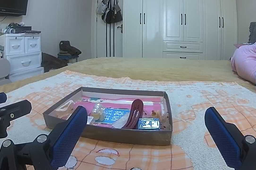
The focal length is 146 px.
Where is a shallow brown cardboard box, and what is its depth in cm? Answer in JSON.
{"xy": [123, 136], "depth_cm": 26.0}
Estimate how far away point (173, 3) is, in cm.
261.1
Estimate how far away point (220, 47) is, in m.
2.615
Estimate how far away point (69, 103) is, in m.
0.371
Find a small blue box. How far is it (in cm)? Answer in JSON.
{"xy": [148, 122], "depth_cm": 27.3}
